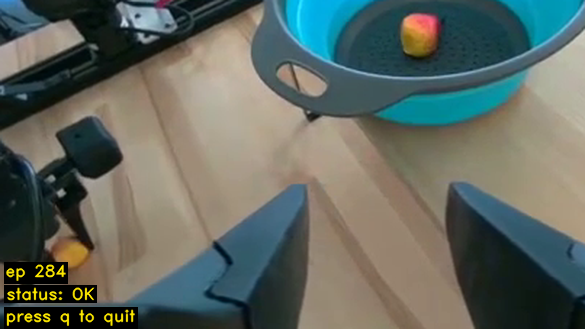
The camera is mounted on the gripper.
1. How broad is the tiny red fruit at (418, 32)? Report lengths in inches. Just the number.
1.1
